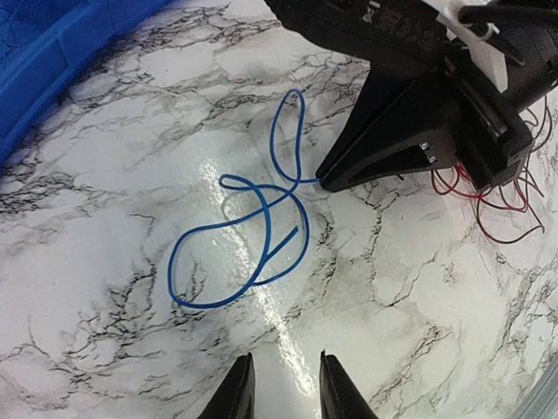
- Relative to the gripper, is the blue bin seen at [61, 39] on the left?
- yes
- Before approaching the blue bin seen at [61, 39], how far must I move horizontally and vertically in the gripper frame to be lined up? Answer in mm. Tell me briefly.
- Move 137 millimetres left and 134 millimetres up.
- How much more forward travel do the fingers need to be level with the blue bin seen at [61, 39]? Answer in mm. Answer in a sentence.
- Measured along the approach axis, the fingertips are short of the blue bin seen at [61, 39] by 92 millimetres.
